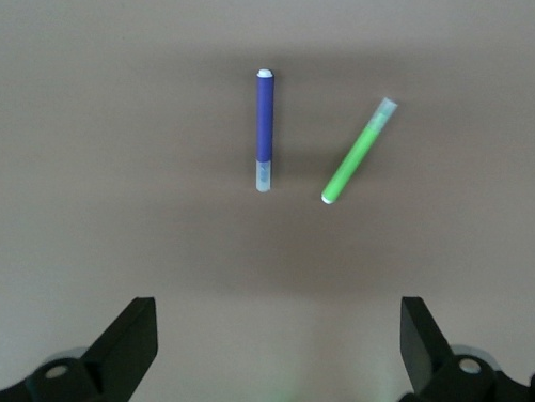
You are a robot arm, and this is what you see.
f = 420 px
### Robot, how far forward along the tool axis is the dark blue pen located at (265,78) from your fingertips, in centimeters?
25.5 cm from the fingertips.

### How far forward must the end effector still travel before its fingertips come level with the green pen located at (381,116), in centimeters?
26.5 cm or so.

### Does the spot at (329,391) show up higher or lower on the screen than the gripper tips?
The spot at (329,391) is lower in the photo.

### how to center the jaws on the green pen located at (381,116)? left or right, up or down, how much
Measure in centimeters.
You'd go 8.7 cm right and 7.4 cm up.

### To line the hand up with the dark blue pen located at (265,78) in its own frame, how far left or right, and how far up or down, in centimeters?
Go 3.0 cm left and 11.1 cm up.

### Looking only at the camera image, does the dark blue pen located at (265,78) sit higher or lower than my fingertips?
The dark blue pen located at (265,78) is higher in the camera image.

